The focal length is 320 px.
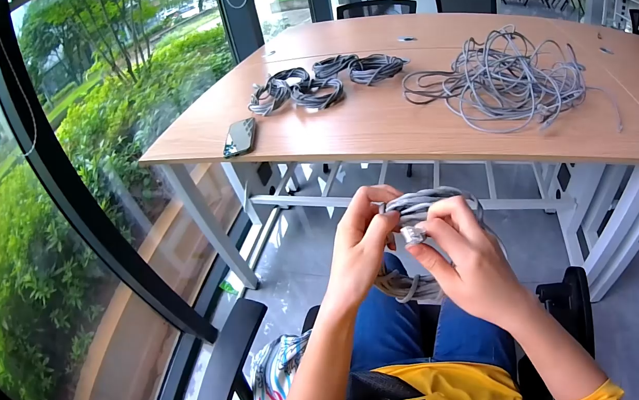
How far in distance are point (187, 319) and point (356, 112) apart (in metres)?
0.953

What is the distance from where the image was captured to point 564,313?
41.0 cm

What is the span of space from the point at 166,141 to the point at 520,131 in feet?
2.894

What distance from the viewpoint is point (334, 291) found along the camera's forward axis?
28.6 centimetres

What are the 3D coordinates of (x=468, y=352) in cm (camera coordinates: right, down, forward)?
(24.7, 27.6, 47.3)

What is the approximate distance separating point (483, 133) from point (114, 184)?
138.8cm

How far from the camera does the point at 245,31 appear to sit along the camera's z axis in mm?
1352

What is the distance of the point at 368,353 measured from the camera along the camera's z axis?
0.521 meters

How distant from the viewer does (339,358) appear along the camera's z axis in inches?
11.65

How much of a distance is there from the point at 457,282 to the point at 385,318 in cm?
37.1

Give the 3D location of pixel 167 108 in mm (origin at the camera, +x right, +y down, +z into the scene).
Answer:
(-897, -495, 1643)

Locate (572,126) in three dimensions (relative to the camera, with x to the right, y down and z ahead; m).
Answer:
(0.521, -0.151, 0.499)

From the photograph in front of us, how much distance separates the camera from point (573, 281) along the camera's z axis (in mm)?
422

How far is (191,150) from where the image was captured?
2.406 feet

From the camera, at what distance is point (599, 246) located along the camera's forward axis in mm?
698

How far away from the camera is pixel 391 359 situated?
0.499 m
